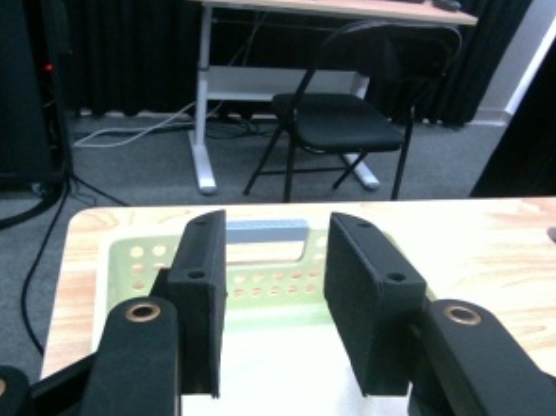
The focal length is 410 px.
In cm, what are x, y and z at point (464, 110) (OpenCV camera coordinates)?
(111.5, -59.1, 259.6)

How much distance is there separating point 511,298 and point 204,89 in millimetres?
1532

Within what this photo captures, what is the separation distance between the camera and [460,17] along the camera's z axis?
1450 mm

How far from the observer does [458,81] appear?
2.46 metres

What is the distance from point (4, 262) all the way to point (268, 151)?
92.0cm

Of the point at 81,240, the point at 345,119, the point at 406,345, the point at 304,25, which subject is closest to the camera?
the point at 406,345

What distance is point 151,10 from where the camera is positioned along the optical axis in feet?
5.83

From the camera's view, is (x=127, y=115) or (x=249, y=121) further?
(x=249, y=121)

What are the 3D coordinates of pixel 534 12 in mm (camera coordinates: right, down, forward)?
(1381, -1064, 2378)

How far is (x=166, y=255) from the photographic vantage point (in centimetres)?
27.8

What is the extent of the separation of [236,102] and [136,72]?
52.2 cm

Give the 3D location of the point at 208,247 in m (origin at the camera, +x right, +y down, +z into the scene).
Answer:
(-0.014, 0.008, 0.083)

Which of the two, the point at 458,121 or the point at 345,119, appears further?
the point at 458,121

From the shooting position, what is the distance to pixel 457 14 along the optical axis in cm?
148.8

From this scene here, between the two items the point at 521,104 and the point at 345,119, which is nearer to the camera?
the point at 345,119

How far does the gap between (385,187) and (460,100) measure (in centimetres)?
102.9

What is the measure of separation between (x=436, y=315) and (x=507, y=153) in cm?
165.6

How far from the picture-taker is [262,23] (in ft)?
6.07

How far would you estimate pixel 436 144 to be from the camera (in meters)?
2.39

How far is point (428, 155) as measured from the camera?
2256mm

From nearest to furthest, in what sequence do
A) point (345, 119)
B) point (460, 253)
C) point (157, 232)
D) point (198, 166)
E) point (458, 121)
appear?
point (157, 232)
point (460, 253)
point (345, 119)
point (198, 166)
point (458, 121)

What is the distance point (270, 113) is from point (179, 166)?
2.249 feet

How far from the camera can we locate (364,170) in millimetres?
1923
